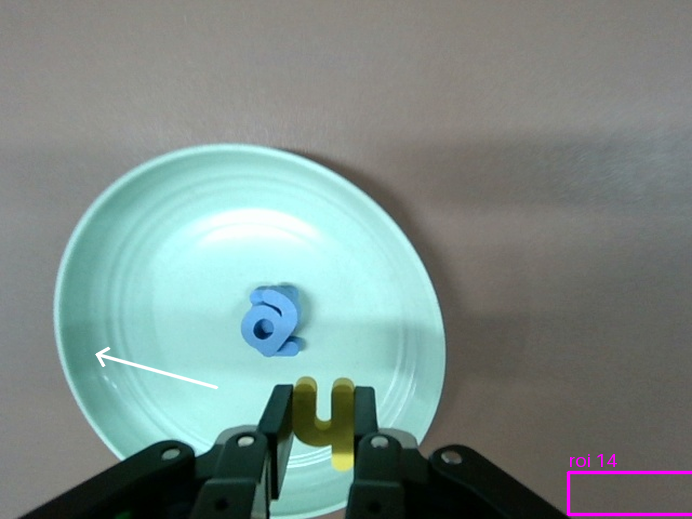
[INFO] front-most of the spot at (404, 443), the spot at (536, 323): spot at (404, 443)
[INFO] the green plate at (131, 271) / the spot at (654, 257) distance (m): 0.263
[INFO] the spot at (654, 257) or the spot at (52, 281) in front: spot at (654, 257)
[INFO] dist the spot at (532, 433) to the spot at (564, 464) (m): 0.026
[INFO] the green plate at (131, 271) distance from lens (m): 0.221
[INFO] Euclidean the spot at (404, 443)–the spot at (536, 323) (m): 0.118
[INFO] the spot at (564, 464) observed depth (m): 0.228
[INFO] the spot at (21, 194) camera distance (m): 0.230
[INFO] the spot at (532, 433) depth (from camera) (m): 0.227
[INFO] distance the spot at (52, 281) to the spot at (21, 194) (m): 0.051
